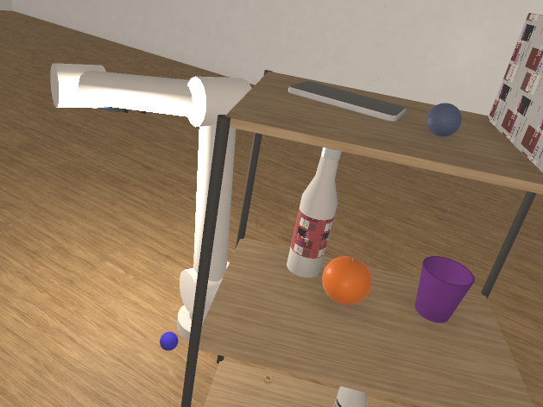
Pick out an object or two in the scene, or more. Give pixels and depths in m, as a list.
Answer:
- bottle (315, 218): 0.750 m
- phone (348, 100): 0.613 m
- ball (444, 120): 0.534 m

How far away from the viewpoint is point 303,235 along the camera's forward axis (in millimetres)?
770

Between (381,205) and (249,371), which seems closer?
(249,371)

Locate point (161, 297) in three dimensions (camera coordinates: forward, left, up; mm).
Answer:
(1181, 279, -240)

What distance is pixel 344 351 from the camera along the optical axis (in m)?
0.658

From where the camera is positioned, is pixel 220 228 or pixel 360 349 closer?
pixel 360 349

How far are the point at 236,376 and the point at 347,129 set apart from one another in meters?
0.670

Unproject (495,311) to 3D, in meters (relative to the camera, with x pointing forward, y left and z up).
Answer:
(1.384, -0.661, -0.320)

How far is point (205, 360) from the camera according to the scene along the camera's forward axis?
1.026m

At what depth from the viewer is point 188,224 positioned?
152.2 centimetres

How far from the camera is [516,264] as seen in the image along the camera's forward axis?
1670 mm

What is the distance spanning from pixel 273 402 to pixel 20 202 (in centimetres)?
103.8

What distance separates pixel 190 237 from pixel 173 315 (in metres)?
0.362

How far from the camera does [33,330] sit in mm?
1014

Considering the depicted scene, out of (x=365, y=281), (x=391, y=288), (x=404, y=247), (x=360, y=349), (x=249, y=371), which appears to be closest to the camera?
(x=360, y=349)

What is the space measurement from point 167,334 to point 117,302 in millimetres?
198

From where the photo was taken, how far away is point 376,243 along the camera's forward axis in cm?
162.8

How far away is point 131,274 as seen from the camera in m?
1.243
